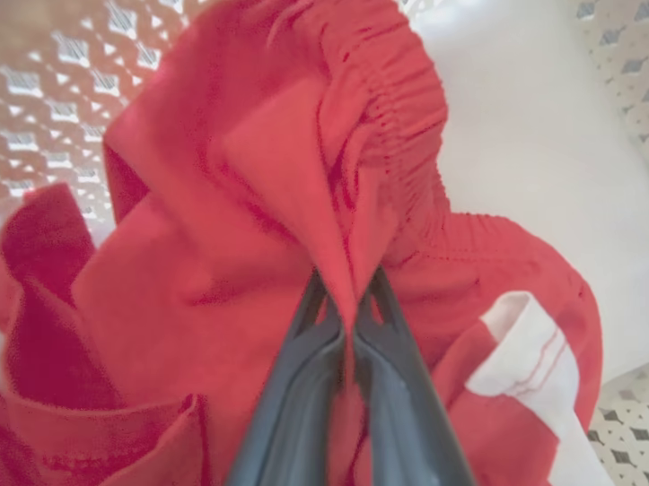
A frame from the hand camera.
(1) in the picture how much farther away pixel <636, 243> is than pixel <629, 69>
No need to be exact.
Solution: 31mm
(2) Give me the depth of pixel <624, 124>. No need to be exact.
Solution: 148mm
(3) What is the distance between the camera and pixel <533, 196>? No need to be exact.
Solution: 162mm
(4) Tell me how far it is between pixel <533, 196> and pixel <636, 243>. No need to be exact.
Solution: 48mm
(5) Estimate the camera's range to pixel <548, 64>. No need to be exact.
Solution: 149mm
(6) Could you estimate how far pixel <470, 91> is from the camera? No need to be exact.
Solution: 153mm
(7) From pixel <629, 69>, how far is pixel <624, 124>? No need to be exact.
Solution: 22mm
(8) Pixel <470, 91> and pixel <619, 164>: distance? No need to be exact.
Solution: 65mm
